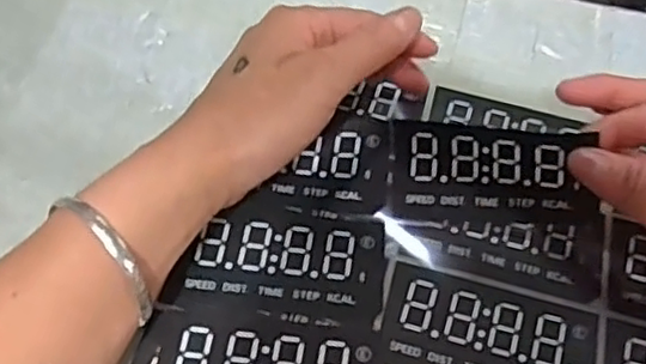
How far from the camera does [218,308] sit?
319mm

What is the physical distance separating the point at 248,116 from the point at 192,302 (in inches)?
3.39

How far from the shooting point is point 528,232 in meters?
0.350

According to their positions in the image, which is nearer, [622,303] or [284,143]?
[284,143]

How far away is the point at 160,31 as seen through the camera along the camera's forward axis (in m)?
0.399

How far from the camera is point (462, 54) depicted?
405mm

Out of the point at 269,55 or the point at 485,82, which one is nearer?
the point at 269,55

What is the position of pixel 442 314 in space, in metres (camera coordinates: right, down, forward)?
(0.052, 0.058, 0.326)

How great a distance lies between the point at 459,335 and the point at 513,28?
0.188 metres

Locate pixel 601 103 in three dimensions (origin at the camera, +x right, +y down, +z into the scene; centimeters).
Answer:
(12.6, -3.6, 33.9)

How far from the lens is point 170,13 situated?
15.98 inches

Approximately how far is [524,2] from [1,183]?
0.986 ft

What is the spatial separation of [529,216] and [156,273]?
171mm

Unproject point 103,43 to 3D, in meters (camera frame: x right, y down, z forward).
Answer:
(-0.116, -0.073, 0.391)

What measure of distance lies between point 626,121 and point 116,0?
0.879 ft

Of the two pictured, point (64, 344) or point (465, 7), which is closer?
point (64, 344)

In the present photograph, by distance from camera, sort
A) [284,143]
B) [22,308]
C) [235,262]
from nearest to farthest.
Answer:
[22,308] → [284,143] → [235,262]

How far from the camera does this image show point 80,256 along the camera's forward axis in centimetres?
26.7

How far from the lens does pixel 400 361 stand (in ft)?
1.028

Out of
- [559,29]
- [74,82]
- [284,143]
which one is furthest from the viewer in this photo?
[559,29]

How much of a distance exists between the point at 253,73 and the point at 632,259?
0.196m

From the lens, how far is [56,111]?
1.212 ft

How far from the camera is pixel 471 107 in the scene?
38.6 cm
